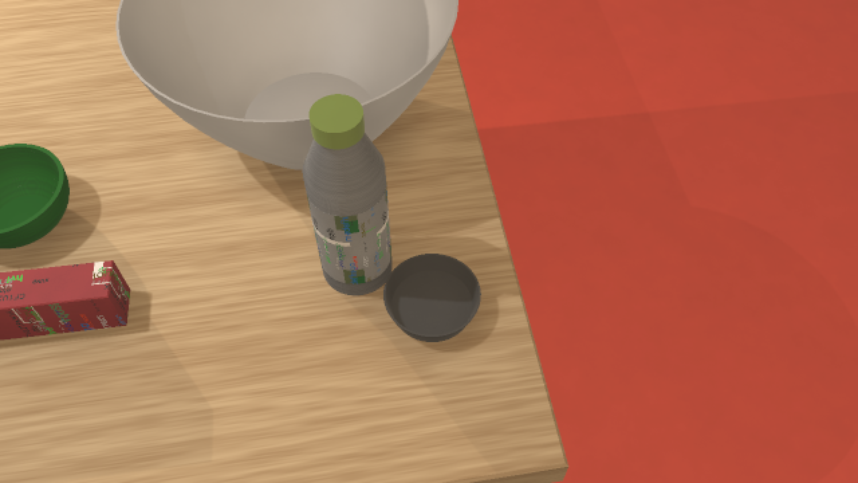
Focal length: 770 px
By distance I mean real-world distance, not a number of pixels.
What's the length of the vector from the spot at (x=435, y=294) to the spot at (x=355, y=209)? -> 4.0 in.
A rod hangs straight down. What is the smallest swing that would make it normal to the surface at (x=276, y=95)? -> 0 degrees.
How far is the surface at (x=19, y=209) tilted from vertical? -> 90 degrees.
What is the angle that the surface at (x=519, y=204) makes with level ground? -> 0 degrees.
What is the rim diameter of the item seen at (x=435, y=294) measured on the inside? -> 2.5 in.
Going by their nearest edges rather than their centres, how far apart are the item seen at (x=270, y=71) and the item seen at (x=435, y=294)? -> 3.4 in.
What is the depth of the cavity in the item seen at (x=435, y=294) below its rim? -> 0.5 in.
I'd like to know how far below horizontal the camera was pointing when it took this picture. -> 54 degrees.
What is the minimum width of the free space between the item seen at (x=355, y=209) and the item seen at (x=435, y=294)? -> 0.2 in.
